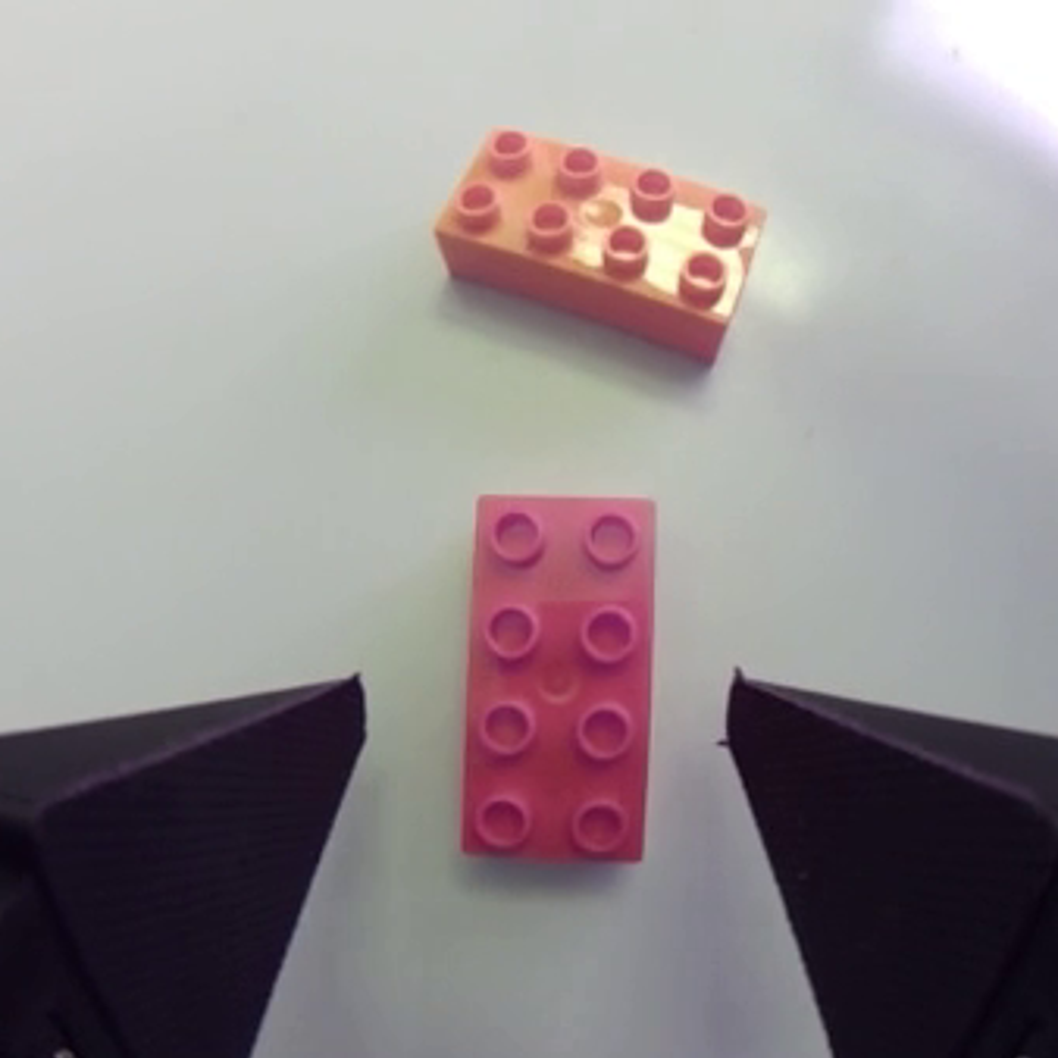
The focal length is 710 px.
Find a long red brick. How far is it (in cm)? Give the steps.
Position in the image: (564, 671)
Endpoints: (552, 859), (564, 499)
Apparent size = √((564 - 552)² + (859 - 499)²) = 360 px
Real size ≈ 6.2 cm
Distance = focal length · real size / apparent size = 710 · 6.2 / 360 = 12.2 cm
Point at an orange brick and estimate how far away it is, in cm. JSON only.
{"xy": [596, 245], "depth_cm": 13.3}
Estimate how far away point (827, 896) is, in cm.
8.0
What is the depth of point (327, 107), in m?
0.17
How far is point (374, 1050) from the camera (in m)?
0.12
